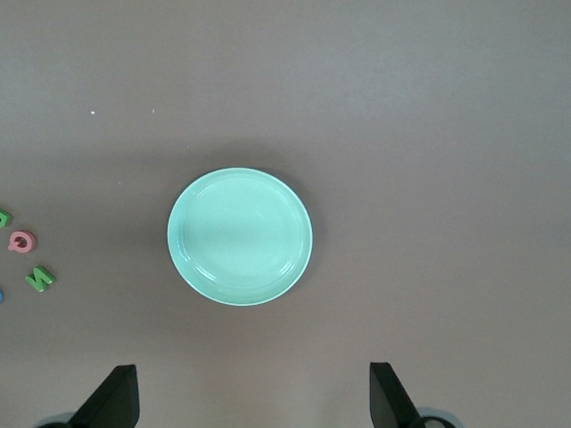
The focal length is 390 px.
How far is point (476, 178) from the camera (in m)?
0.53
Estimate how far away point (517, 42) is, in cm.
48.6
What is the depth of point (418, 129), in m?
0.52
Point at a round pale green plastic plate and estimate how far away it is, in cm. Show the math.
Pixel: (240, 236)
Edges: (168, 236), (312, 236)
Apparent size = 312 - 168 = 144 px
True size ≈ 19.8 cm
Depth = focal length × true size / apparent size = 390 × 19.8 / 144 = 53.6 cm
